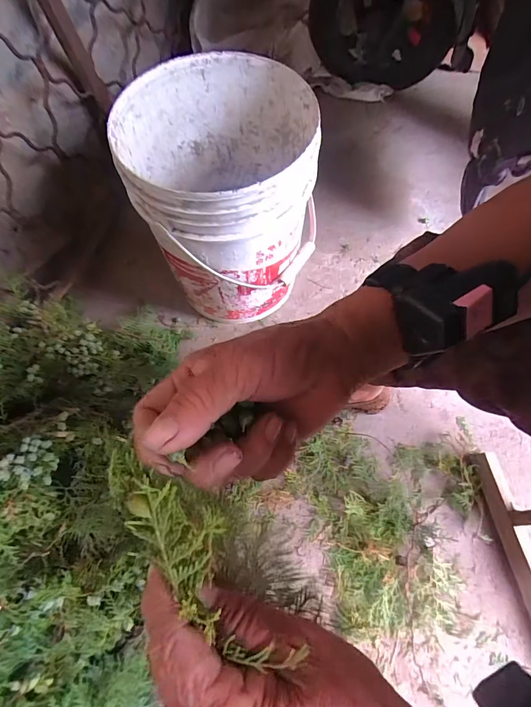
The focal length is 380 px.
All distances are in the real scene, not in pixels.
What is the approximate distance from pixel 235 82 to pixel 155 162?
17.4 centimetres

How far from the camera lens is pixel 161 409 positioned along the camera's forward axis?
198 mm

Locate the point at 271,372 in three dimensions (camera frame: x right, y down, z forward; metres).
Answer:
(0.003, 0.009, 0.187)

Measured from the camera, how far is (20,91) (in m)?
0.692

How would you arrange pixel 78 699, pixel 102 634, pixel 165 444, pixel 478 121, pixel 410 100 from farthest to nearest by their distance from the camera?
pixel 410 100, pixel 478 121, pixel 102 634, pixel 78 699, pixel 165 444

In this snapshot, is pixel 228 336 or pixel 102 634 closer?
pixel 102 634

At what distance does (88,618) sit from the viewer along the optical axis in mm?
516

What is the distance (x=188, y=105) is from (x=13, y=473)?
591mm

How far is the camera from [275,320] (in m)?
0.774

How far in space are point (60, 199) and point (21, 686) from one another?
74.6 cm

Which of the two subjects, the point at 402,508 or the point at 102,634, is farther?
the point at 402,508

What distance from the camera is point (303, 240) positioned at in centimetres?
67.7

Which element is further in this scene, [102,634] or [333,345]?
[102,634]

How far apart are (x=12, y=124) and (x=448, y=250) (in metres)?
0.809

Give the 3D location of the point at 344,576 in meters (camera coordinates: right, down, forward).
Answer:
(0.122, 0.343, 0.580)

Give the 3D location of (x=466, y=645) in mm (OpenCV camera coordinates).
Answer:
(287, 418, 538)

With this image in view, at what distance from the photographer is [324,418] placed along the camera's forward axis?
0.217 metres

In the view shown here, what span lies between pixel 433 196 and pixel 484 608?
0.785m

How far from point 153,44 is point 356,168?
514 millimetres

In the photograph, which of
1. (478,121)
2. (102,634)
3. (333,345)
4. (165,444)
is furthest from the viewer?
(478,121)

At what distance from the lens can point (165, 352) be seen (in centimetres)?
72.0

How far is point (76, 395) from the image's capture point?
2.072ft

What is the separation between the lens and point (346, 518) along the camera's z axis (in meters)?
0.608
